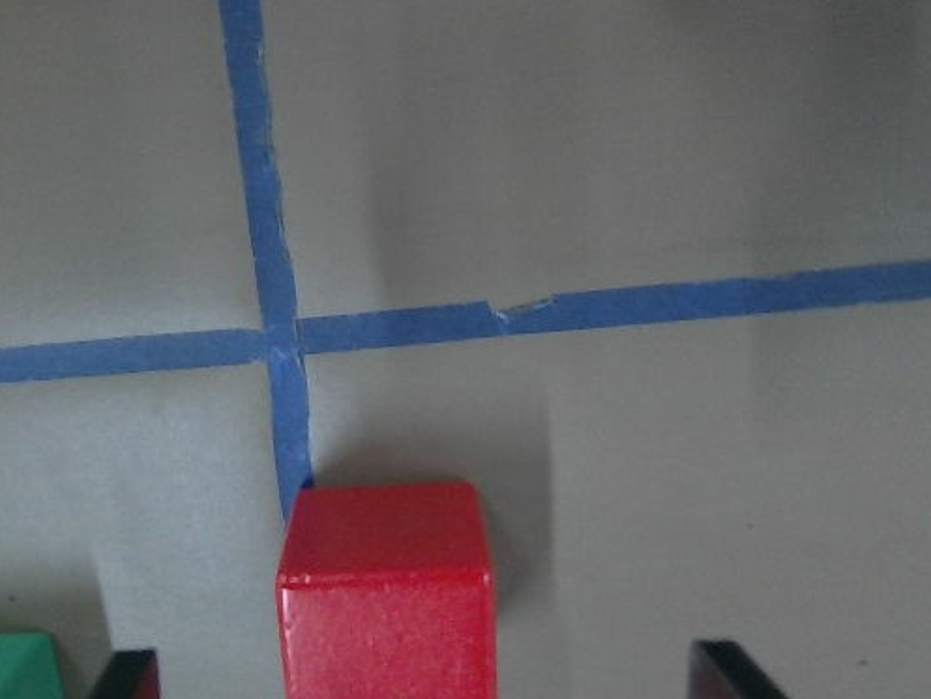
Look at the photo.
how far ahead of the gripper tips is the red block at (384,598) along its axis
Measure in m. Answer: 0.033m
